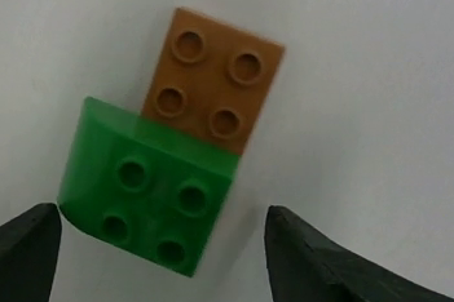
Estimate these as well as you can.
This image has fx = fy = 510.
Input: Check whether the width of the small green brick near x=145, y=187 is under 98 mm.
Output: yep
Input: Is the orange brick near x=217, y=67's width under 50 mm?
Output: yep
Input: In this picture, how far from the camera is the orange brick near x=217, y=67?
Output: about 138 mm
